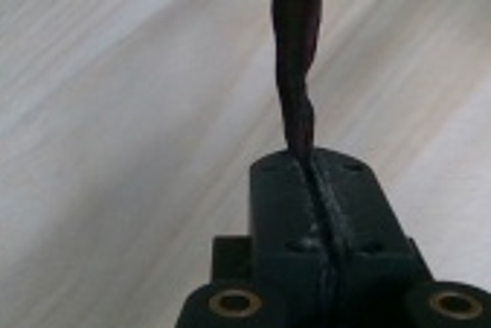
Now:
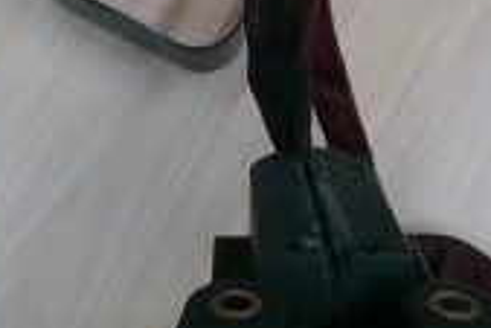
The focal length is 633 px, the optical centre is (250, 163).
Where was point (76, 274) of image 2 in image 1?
[172, 137]
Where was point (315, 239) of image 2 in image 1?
on the gripper
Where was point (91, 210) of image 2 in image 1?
[218, 37]
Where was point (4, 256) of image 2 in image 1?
[54, 79]
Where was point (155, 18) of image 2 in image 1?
out of view
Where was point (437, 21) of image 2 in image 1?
out of view
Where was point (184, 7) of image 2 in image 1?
out of view
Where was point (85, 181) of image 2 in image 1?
out of view
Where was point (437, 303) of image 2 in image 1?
on the gripper
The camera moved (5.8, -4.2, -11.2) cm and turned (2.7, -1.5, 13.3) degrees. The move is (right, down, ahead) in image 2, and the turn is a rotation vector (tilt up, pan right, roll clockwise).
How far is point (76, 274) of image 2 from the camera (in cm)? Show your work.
Match in image 1: (172, 137)
Lens distortion: small
Corrected for the turn = (172, 137) rotated by (-2.7, 1.5, -13.3) degrees = (188, 183)
Parallax in x = 188 − 76 = 112 px
Pixels from centre = 188 − 250 = -62 px
Depth = (focal length × move right − pixels from centre × move ahead) ÷ parallax = (633 × 5.8 − (-62) × (-11.2)) ÷ 112 = (3671.4 − 694.4) ÷ 112 = 2977 ÷ 112 = 26.6 cm
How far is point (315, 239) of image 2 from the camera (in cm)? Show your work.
Match in image 1: it moves with the camera, so can't triangulate
Estimated depth ≈ 8.7 cm
